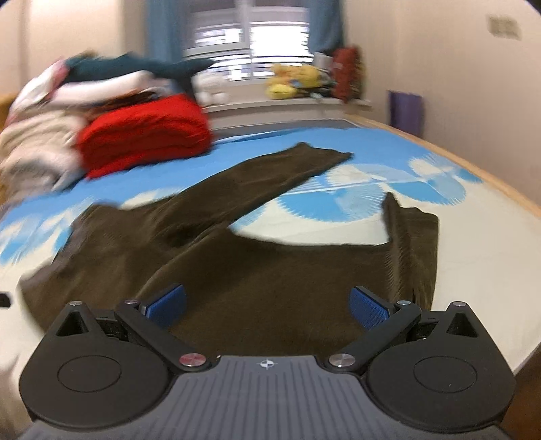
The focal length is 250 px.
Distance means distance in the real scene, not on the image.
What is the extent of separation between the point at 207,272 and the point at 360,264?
22.2 centimetres

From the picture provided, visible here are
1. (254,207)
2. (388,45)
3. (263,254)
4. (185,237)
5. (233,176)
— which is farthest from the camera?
(388,45)

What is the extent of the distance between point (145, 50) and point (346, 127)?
1596mm

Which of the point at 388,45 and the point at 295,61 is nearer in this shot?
the point at 388,45

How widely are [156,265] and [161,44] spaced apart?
1948mm

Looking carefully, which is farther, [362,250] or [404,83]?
[404,83]

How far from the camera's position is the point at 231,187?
599 mm

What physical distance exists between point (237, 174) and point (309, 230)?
0.300 m

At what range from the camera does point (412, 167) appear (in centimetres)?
70.6

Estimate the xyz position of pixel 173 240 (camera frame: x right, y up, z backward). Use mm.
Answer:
(-168, -23, -420)

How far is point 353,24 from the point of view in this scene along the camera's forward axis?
47.78 inches

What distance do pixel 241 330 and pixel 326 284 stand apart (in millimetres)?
129

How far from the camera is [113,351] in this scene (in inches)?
2.08

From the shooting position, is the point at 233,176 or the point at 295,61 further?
the point at 295,61

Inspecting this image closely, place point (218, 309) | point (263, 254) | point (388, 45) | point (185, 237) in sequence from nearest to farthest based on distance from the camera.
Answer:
point (218, 309) < point (263, 254) < point (185, 237) < point (388, 45)

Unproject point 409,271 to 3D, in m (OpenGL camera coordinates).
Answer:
(0.179, -0.057, -0.284)

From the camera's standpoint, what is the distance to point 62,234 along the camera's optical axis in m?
0.512

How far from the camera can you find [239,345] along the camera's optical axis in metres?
0.260

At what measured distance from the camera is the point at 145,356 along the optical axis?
5.4 centimetres

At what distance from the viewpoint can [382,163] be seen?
743mm

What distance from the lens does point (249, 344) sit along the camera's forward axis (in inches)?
10.26

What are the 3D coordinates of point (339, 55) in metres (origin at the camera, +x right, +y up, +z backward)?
(0.457, 1.109, -1.318)

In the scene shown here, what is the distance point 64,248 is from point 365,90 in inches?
65.86
